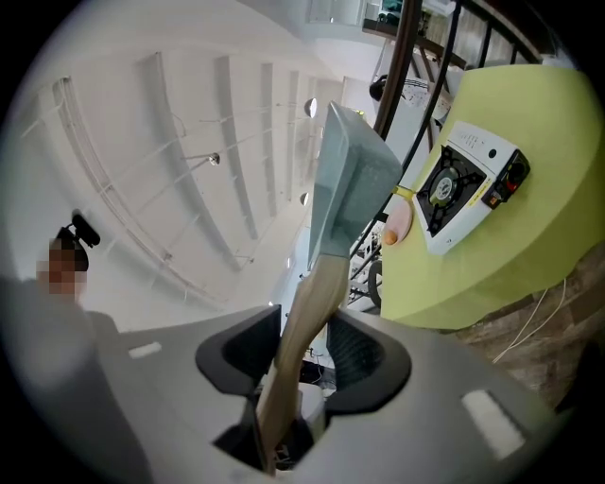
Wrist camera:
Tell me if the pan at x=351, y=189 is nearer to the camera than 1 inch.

No.

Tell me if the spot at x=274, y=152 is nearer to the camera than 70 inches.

No.

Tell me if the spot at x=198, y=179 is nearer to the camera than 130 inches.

Yes.

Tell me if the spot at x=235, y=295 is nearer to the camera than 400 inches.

Yes.

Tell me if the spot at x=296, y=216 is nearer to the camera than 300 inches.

Yes.

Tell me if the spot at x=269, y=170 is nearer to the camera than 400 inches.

Yes.

